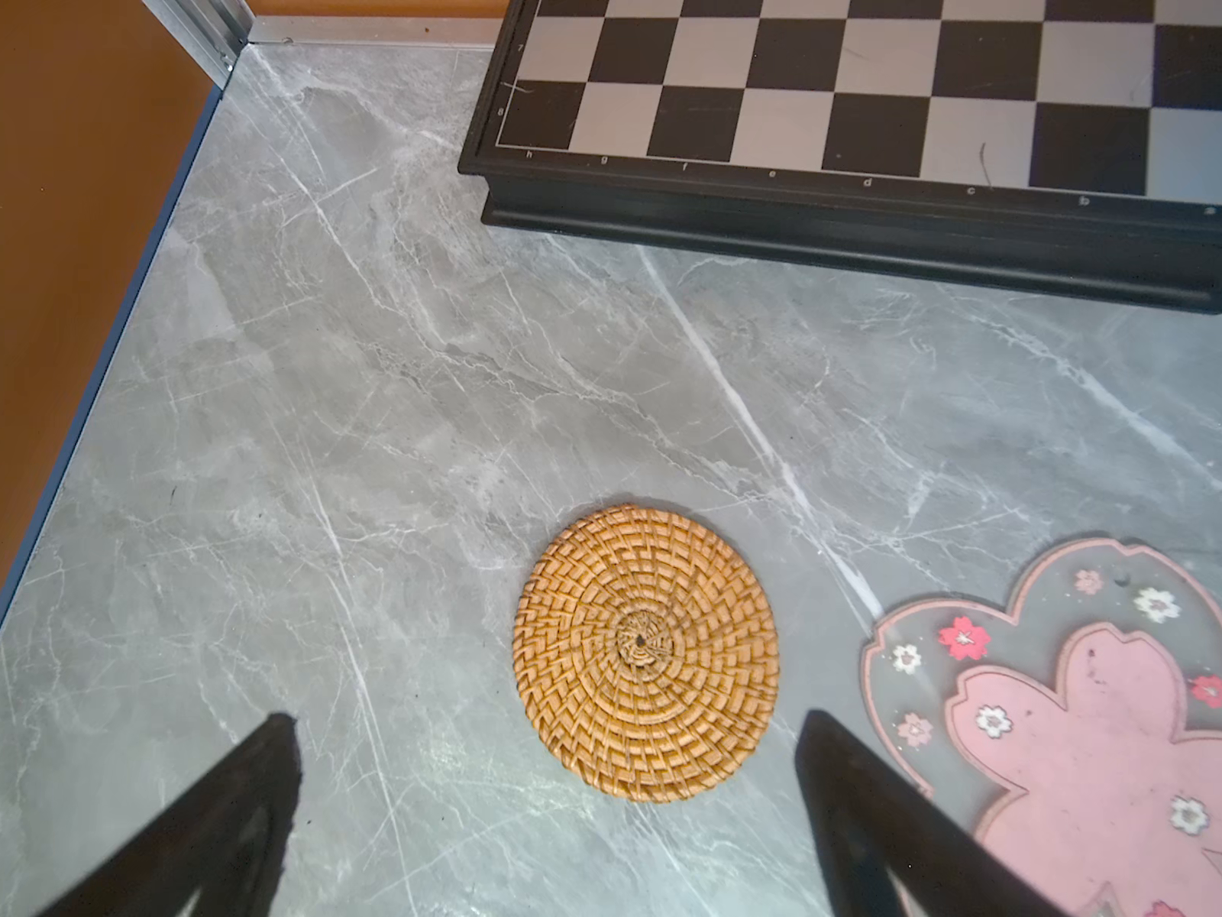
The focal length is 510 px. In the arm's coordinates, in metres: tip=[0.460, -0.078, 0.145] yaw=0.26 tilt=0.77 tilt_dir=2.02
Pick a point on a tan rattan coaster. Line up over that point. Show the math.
Tan rattan coaster: pixel (645, 628)
Spot straight below the gripper: (598, 671)
Gap right in the image ≈ 0.021 m
Gap up in the image ≈ 0.015 m
Image right, in the arm's axes = (cos(yaw), sin(yaw)) = (cos(0.26), sin(0.26)) = (0.966, 0.257)
Image up, in the arm's axes = (-sin(yaw), cos(yaw)) = (-0.257, 0.966)
Move = gap right * image right + gap up * image up = 0.021 * (0.966, 0.257) + 0.015 * (-0.257, 0.966) = (0.016, 0.020) m
Target = tip + move = (0.460, -0.078) + (0.016, 0.020) = (0.476, -0.058) m
Distance to move = sqrt(0.016^2 + 0.020^2) = 0.026 m
Lined up before the move (within 0.02 m)? 0.026 >= 0.02, so no
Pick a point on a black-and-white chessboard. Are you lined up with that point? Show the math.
Black-and-white chessboard: pixel (1088, 97)
Spot straight below the gripper: (598, 671)
Gap right in the image ≈ 0.195 m
Gap up in the image ≈ 0.192 m
Image right, in the arm's axes = (cos(yaw), sin(yaw)) = (cos(0.26), sin(0.26)) = (0.966, 0.257)
Image up, in the arm's axes = (-sin(yaw), cos(yaw)) = (-0.257, 0.966)
Move = gap right * image right + gap up * image up = 0.195 * (0.966, 0.257) + 0.192 * (-0.257, 0.966) = (0.139, 0.236) m
Target = tip + move = (0.460, -0.078) + (0.139, 0.236) = (0.599, 0.158) m
Distance to move = sqrt(0.139^2 + 0.236^2) = 0.274 m
Lined up (within 0.02 m)? 0.274 >= 0.02, so no
